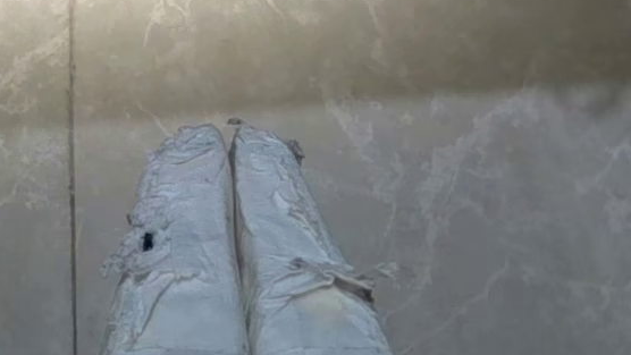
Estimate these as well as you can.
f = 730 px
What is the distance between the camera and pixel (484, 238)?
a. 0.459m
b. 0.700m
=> b. 0.700m
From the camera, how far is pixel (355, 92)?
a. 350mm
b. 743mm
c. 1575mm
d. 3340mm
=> b. 743mm
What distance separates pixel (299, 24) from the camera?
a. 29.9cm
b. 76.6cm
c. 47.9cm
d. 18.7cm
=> b. 76.6cm
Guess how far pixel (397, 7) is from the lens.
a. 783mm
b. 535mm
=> a. 783mm
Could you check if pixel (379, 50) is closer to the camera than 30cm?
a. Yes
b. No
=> b. No
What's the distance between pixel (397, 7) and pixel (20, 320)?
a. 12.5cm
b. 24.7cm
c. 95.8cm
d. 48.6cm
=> d. 48.6cm
